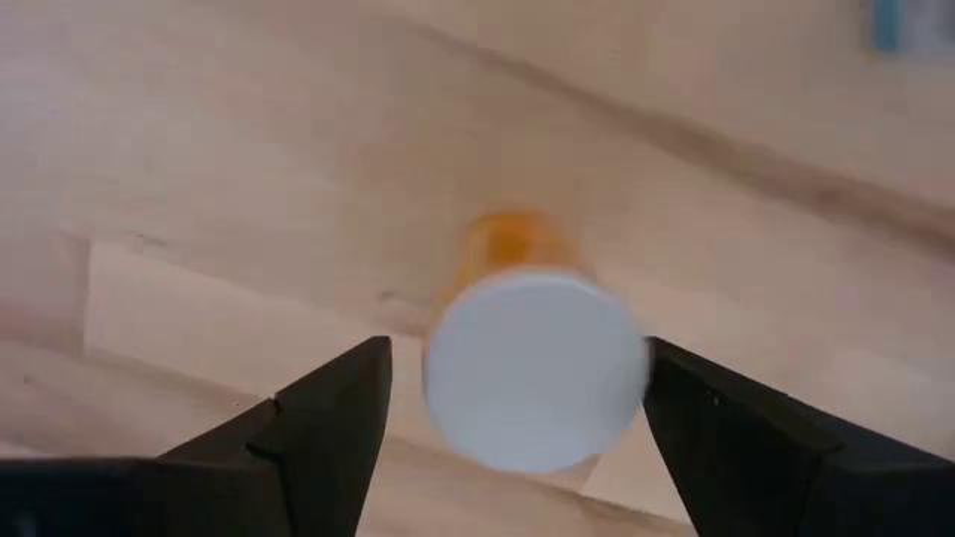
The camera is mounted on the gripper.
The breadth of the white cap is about 4.4 centimetres.
